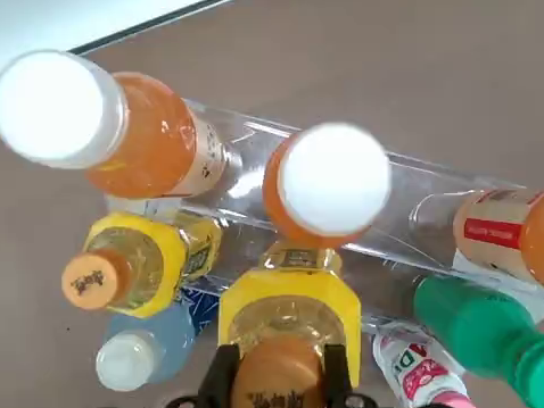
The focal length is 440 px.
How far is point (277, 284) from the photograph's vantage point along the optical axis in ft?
0.607

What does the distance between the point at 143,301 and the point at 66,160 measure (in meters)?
0.129

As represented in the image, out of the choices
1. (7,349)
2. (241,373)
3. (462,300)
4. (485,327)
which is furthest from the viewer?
(7,349)

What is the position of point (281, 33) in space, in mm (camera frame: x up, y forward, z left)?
(204, 528, -12)

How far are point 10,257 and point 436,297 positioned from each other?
487mm

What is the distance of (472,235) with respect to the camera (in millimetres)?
300

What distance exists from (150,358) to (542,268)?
26.3 centimetres

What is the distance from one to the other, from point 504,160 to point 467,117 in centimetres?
7.0

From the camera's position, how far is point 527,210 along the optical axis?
0.783 ft

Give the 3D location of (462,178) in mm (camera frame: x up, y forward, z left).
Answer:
(20, 337, -151)

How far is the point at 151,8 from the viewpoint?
1.769 feet

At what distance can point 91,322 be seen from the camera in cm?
54.5

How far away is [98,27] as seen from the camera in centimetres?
54.4

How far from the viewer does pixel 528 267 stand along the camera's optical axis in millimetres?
234

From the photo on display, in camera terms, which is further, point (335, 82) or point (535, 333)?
point (335, 82)

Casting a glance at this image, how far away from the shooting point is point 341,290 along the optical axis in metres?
0.192

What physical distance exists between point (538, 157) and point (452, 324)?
11.89 inches

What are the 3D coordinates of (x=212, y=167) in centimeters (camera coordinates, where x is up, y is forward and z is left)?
(2.4, 29.5, 3.9)

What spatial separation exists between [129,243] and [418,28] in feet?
1.426

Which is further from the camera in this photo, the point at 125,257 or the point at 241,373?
the point at 125,257

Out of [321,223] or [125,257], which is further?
[125,257]

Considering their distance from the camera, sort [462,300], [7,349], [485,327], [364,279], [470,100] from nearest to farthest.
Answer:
[485,327] < [462,300] < [364,279] < [470,100] < [7,349]

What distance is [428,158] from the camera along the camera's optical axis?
1.701ft
